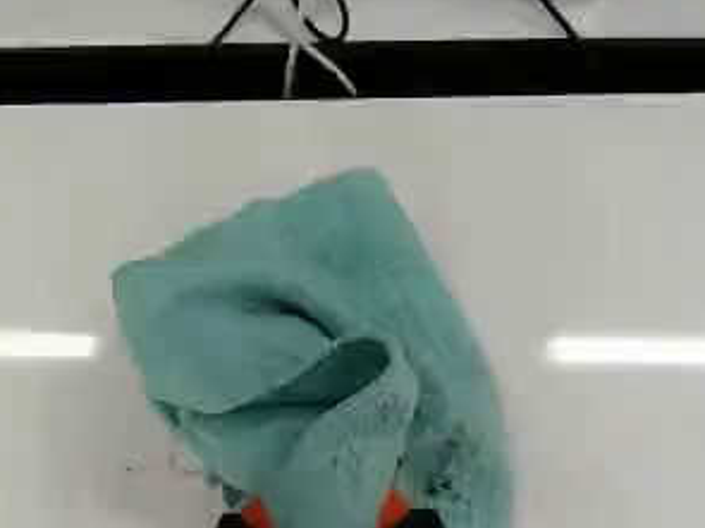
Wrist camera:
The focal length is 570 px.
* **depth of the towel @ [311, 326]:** 18 centimeters.
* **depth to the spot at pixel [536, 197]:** 26 centimeters.
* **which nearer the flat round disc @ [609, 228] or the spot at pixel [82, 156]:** No flat round disc in view.
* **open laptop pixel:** Can't see any open laptop.
